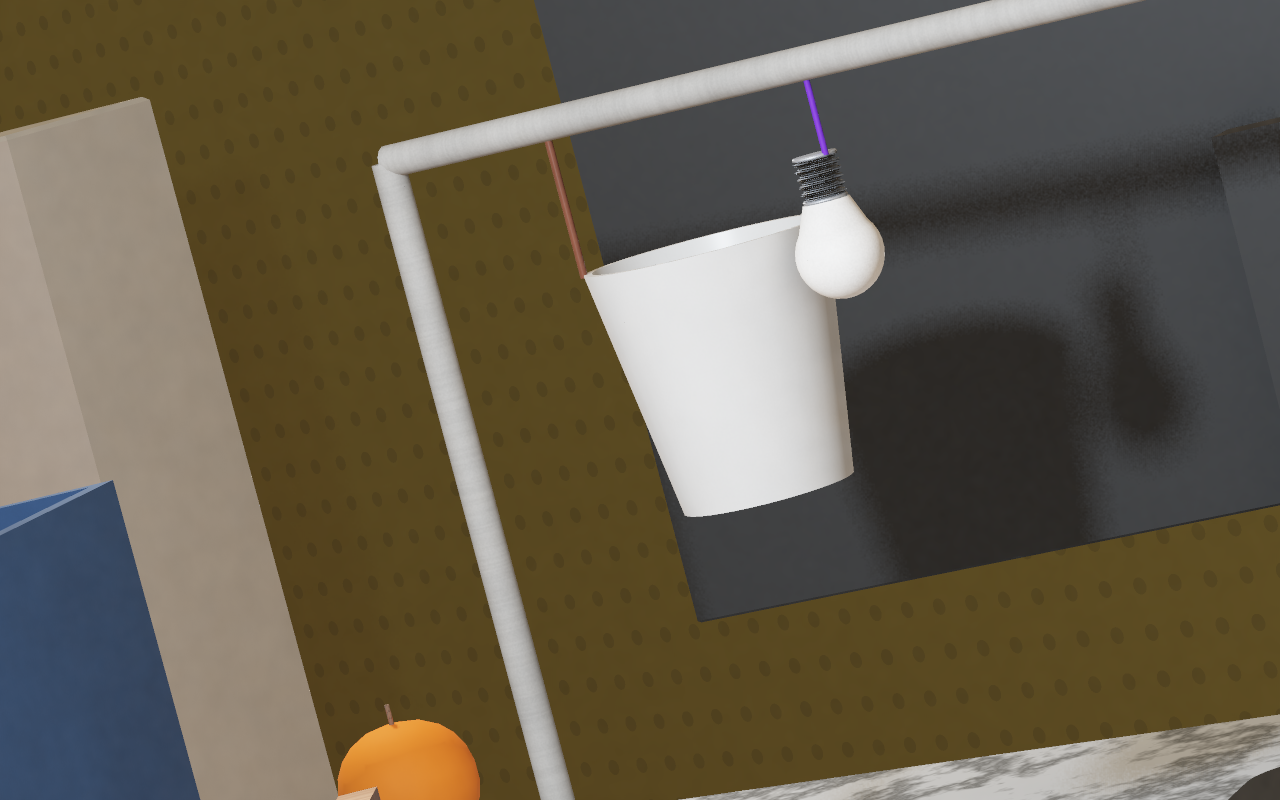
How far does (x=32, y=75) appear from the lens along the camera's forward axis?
6321mm

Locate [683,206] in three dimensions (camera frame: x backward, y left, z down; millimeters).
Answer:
(-2233, -18, -79)

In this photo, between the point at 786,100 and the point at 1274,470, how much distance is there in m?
0.25

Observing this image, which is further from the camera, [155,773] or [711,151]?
[155,773]

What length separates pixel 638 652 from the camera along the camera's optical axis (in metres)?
5.80

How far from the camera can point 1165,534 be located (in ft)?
17.03

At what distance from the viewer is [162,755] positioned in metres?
2.60

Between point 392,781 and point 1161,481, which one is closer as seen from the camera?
point 1161,481

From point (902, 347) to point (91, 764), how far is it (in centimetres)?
50.9

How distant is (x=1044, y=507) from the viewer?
86.58 inches

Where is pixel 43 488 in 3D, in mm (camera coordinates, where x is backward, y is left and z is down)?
(-4389, 480, 71)

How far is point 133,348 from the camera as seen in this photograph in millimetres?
4412

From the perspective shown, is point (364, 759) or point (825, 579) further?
point (364, 759)

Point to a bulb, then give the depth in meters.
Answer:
[834,233], 1.909 meters

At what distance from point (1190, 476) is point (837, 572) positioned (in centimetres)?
15.7

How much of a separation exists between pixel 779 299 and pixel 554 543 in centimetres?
392.4

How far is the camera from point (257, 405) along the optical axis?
6169 millimetres

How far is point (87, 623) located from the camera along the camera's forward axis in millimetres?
2548
